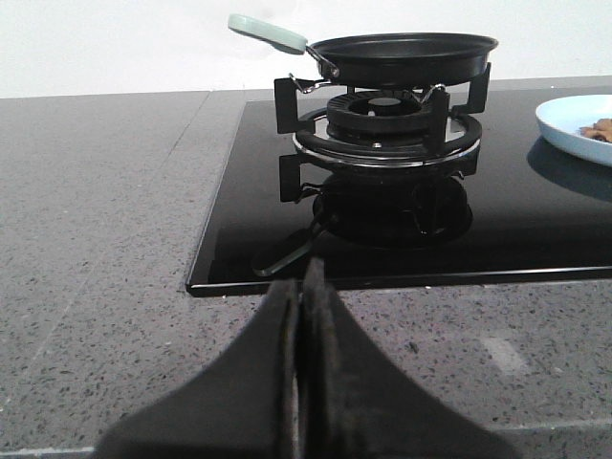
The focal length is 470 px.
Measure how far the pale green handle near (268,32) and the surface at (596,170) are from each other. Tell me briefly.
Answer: Somewhere around 0.277 m.
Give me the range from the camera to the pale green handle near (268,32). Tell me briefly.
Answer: 0.358 m or so.
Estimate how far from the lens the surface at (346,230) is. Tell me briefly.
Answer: The depth is 0.298 m.
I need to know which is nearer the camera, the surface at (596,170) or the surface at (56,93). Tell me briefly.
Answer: The surface at (596,170), it seems.
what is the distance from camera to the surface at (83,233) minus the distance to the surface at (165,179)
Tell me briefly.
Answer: Estimated -0.082 m.
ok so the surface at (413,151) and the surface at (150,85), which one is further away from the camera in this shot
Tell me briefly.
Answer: The surface at (150,85).
